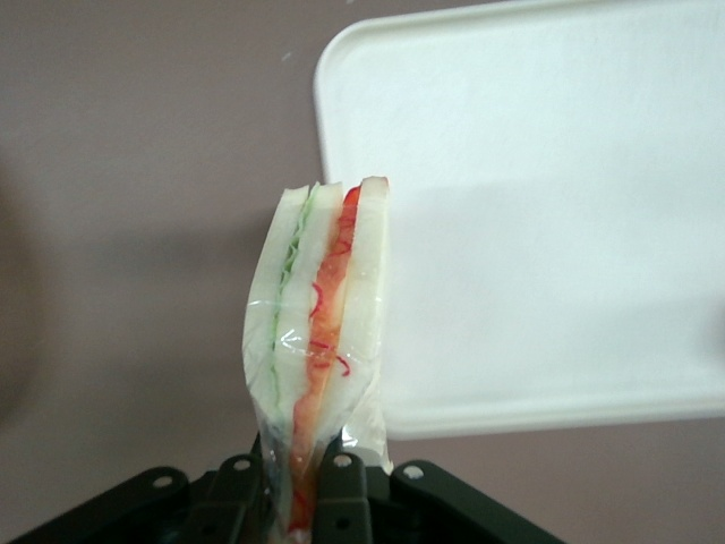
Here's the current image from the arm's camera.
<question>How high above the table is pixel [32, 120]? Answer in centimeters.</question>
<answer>0.0 centimetres</answer>
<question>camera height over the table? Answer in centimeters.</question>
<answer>29.1 centimetres</answer>
